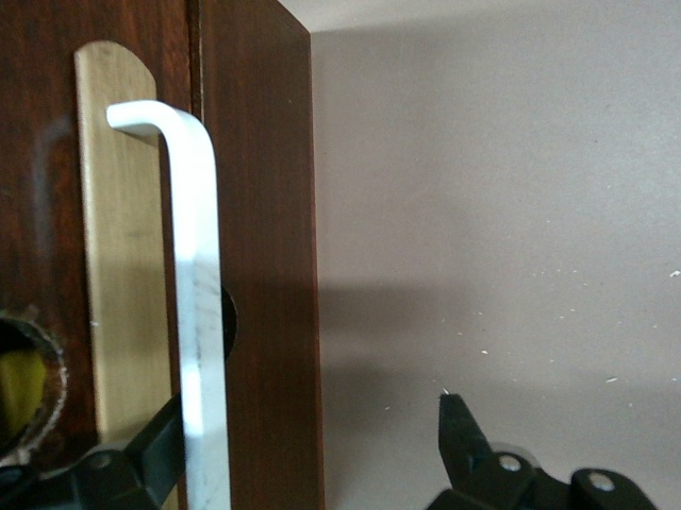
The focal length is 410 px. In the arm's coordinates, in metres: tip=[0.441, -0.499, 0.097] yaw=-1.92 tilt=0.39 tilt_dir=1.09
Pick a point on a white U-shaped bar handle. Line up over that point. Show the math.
White U-shaped bar handle: at (135, 117)
Spot straight below the gripper: (392, 349)
Error right in the picture ≈ -0.034 m
Error up in the picture ≈ 0.108 m
Picture right, in the arm's axes = (cos(yaw), sin(yaw)) = (cos(-1.92), sin(-1.92)) = (-0.342, -0.940)
Picture up, in the arm's axes = (-sin(yaw), cos(yaw)) = (0.940, -0.342)
Move = error right * picture right + error up * picture up = -0.034 * (-0.342, -0.940) + 0.108 * (0.940, -0.342) = (0.113, -0.005) m
Target = tip + move = (0.441, -0.499) + (0.113, -0.005) = (0.554, -0.504) m
Length of the move = sqrt(0.113^2 + (-0.005)^2) = 0.113 m
Already lined up (within 0.02 m)? 0.113 >= 0.02, so no
